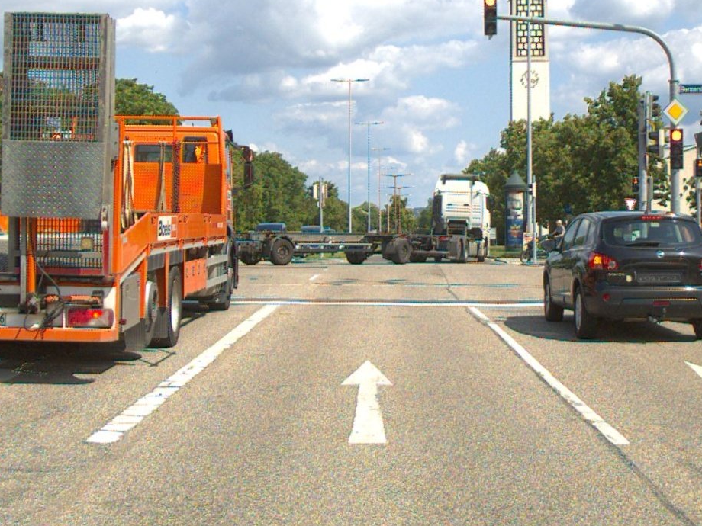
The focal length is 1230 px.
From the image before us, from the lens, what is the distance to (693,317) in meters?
15.6

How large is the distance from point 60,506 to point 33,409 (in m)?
3.35

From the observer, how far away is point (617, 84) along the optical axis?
71.8m

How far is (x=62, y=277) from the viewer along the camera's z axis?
1109 centimetres

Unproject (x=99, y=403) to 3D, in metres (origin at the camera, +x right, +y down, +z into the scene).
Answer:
(-2.06, 1.10, 10.20)

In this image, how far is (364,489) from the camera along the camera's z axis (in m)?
7.01

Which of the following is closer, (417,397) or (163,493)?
(163,493)

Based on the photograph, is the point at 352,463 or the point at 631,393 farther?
the point at 631,393

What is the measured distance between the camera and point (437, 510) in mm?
6565

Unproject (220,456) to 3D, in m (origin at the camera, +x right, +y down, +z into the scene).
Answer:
(-0.83, 1.19, 8.01)

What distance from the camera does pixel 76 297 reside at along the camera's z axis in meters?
11.2

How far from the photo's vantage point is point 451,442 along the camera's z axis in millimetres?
8397

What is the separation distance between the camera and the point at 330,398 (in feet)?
34.2

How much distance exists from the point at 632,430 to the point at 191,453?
3.17m

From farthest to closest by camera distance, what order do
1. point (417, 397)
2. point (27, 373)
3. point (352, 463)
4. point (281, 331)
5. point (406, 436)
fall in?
point (281, 331) → point (27, 373) → point (417, 397) → point (406, 436) → point (352, 463)

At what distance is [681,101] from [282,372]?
16.0m

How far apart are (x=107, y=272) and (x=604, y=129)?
2471 inches

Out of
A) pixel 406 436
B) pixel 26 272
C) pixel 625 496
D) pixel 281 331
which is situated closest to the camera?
pixel 625 496

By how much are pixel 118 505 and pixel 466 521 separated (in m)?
1.85

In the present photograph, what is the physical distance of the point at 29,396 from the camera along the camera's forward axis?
1054 centimetres

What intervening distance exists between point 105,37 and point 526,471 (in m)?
5.58

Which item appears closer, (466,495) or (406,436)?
(466,495)

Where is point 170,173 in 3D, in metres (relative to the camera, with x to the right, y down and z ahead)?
(-2.85, -1.35, 19.47)
